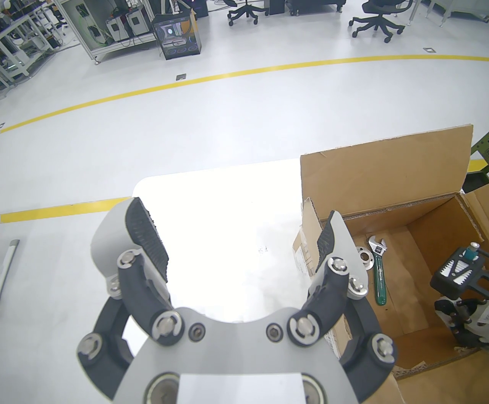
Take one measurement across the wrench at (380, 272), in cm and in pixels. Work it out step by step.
Real span ~ 13.6 cm
Endpoints: (377, 242), (384, 304)
Span in the image = sqrt((384 - 377)**2 + (304 - 242)**2) = 62 px
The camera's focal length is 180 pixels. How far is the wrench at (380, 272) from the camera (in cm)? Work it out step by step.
Depth = focal length * real span / span in the image = 180 * 13.6 / 62 = 39.5 cm
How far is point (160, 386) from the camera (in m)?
0.050
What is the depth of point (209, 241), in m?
0.493
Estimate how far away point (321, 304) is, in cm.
7.2
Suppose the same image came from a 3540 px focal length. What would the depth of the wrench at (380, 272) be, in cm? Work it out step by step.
Depth = focal length * real span / span in the image = 3540 * 13.6 / 62 = 776.5 cm
